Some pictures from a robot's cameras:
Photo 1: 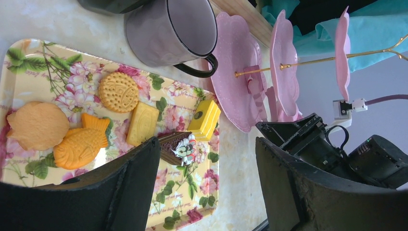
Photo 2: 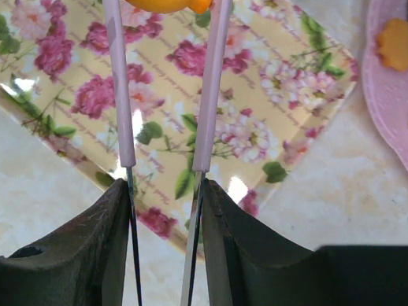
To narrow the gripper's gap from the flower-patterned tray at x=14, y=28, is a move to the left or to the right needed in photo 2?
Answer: left
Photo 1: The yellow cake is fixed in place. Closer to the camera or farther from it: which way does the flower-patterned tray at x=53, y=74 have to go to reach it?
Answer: farther
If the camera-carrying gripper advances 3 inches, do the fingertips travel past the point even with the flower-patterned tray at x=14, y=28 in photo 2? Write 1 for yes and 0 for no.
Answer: 0
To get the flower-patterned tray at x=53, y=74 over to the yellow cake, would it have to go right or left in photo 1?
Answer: right
